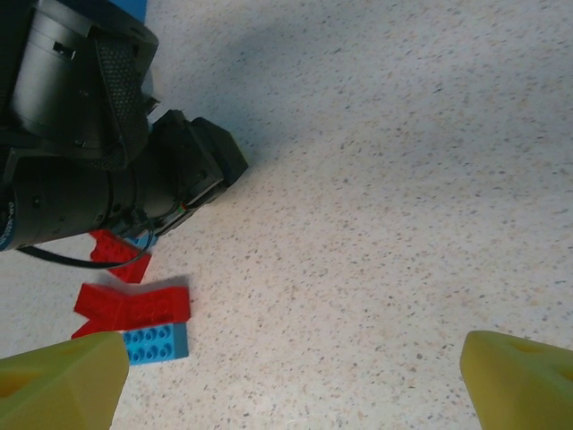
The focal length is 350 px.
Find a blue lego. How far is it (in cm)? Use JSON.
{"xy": [156, 344], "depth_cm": 31.6}
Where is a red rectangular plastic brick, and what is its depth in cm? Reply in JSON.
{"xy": [110, 250], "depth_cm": 36.4}
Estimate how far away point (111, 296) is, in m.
0.349
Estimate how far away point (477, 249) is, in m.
0.243
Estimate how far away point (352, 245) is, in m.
0.281
